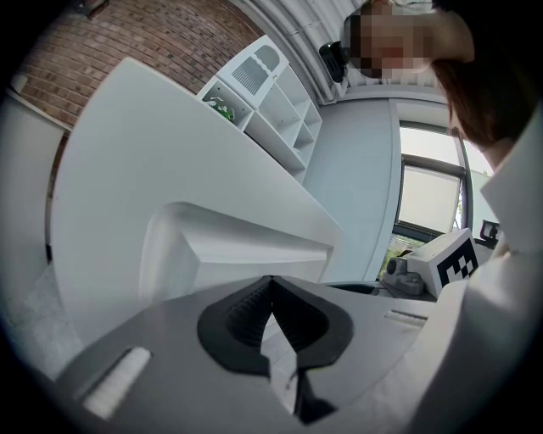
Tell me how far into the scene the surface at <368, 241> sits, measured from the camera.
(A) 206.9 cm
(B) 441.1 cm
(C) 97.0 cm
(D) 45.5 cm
C
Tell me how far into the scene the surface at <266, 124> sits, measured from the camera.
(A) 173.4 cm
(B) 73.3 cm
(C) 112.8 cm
B
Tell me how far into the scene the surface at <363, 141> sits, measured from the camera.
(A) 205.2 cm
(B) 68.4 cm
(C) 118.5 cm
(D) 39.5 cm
C
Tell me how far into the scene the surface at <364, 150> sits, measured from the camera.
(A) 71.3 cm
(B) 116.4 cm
B
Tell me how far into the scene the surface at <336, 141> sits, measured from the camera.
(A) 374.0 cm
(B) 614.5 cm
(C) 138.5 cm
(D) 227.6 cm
C
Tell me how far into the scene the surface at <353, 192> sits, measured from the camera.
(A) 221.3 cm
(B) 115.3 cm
B
